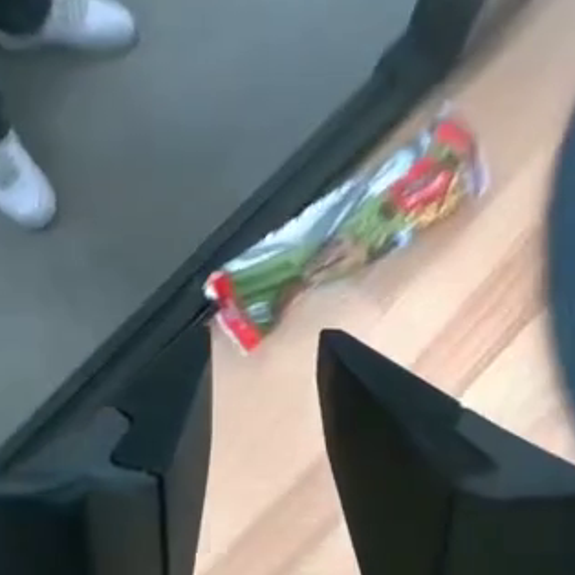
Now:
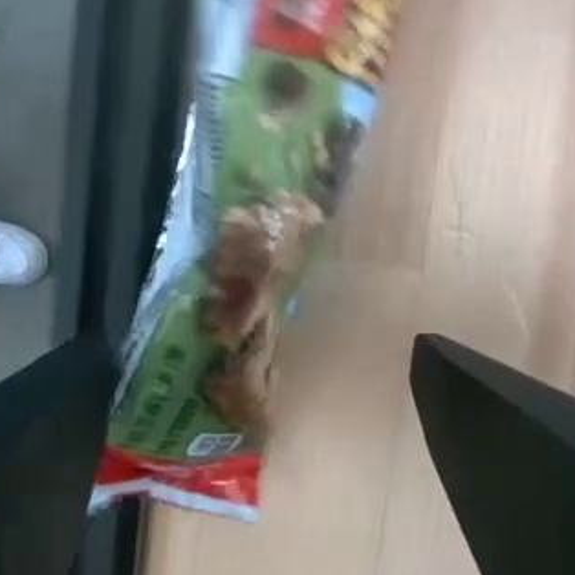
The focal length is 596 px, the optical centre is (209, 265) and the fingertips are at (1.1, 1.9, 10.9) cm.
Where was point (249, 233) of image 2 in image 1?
[345, 245]
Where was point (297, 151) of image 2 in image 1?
[378, 231]
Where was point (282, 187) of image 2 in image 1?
[362, 241]
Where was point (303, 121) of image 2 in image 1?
[386, 224]
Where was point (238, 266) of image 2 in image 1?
[333, 252]
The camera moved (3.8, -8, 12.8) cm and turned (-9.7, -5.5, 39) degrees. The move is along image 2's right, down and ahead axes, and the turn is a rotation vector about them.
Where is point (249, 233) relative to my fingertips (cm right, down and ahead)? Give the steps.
Match in image 1: (345, 245)
Lens distortion: small
With the camera's turn undone = (345, 245) rotated by (9.7, 5.5, -39) degrees = (328, 42)
Disparity in y = 42 − 233 = -191 px
Pixels from centre = 42 − 265 = -223 px
Depth = (focal length × move down − pixels from centre × move ahead) / disparity = (596 × (-8) − (-223) × 12.8) / (-191) = (-4768 − (-2854.4)) / (-191) = -1913.6 / (-191) = 10.0 cm
Right of the camera = (x − centre x) × depth / focal length = (249 − 209) × 10.0 / 596 = 0.7 cm
Down from the camera = (y − centre y) × depth / focal length = (233 − 265) × 10.0 / 596 = -0.5 cm
Offset = (right, down, depth) − fingertips = (0.7, -0.5, 10.0) − (1.1, 1.9, 10.9) = (-0.4, -2.4, -0.9) cm
Is that point where the fingertips would close? no
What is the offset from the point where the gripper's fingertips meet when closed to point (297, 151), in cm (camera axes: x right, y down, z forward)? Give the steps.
Match in image 1: (378, 231)
Lens distortion: small
With the camera's turn undone = (378, 231) rotated by (9.7, 5.5, -39) degrees = (347, 6)
Disparity in y = 6 − 151 = -145 px
Pixels from centre = 6 − 265 = -259 px
Depth = (focal length × move down − pixels from centre × move ahead) / disparity = (596 × (-8) − (-259) × 12.8) / (-145) = (-4768 − (-3315.2)) / (-145) = -1452.8 / (-145) = 10.0 cm
Right of the camera = (x − centre x) × depth / focal length = (297 − 209) × 10.0 / 596 = 1.5 cm
Down from the camera = (y − centre y) × depth / focal length = (151 − 265) × 10.0 / 596 = -1.9 cm
Offset = (right, down, depth) − fingertips = (1.5, -1.9, 10.0) − (1.1, 1.9, 10.9) = (0.4, -3.8, -0.9) cm
Is that point where the fingertips would close? no
